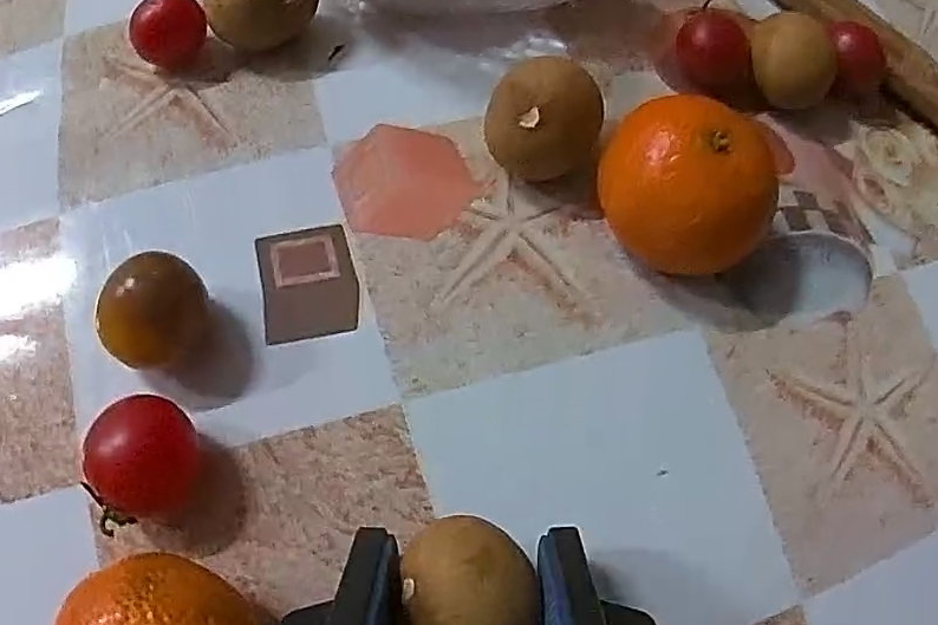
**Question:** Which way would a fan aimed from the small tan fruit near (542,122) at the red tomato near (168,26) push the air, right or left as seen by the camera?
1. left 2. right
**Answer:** 1

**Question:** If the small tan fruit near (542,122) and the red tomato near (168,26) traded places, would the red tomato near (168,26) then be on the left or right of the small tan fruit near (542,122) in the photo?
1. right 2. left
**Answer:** 1

